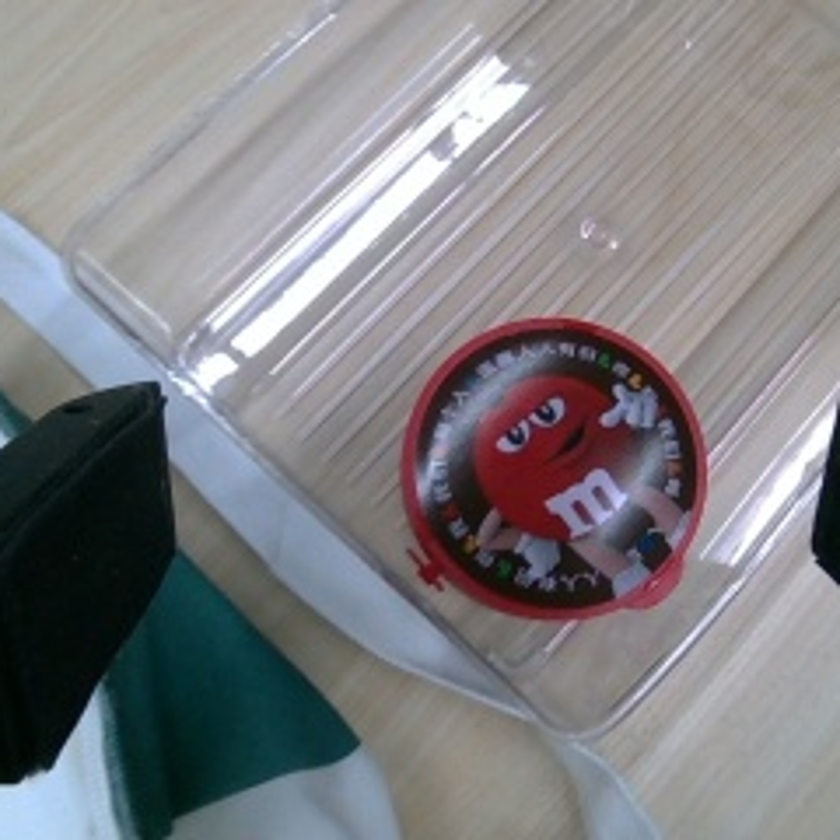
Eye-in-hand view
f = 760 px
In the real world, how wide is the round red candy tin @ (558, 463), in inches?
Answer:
Around 2.5 in across.
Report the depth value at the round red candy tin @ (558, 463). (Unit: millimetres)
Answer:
It's roughly 158 mm from the lens.
